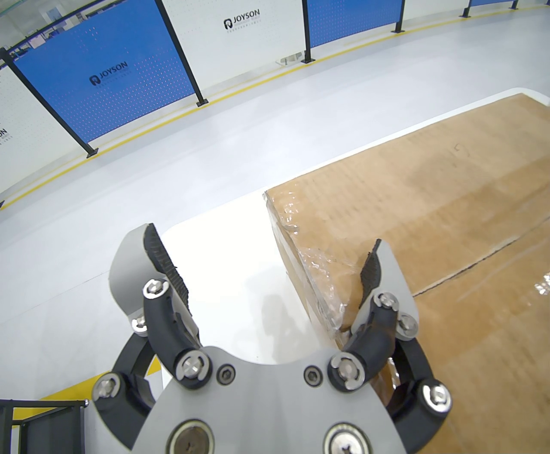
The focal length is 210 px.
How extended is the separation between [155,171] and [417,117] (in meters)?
2.151

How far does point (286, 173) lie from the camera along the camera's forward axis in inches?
55.02

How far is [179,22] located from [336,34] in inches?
71.53

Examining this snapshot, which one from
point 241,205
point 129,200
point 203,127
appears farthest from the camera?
point 203,127

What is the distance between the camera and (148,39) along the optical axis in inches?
71.15

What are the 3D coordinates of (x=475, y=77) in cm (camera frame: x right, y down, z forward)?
(196.9, -145.2, 170.3)

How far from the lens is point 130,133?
7.500 ft

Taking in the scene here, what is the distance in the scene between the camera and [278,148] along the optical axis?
1.583 m

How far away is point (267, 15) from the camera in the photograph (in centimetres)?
202.2

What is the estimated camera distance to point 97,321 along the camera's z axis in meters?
1.046

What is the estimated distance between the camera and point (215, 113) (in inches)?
85.13

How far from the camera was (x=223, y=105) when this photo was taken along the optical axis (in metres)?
2.233

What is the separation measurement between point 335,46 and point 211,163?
2.363 metres

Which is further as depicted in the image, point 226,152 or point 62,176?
point 62,176

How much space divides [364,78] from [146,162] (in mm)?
2296

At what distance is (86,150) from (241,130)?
1832mm

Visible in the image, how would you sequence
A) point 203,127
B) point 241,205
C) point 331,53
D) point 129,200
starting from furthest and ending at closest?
point 331,53 → point 203,127 → point 129,200 → point 241,205

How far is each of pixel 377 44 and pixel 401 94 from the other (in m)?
1.415

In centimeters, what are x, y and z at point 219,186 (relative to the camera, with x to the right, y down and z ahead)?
(-32.9, -32.0, 144.9)

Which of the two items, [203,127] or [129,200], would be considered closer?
[129,200]

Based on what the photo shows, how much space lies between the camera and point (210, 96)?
2385 mm

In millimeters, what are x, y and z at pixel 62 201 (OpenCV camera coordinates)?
(-1870, -275, 1777)

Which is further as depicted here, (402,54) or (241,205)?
(402,54)
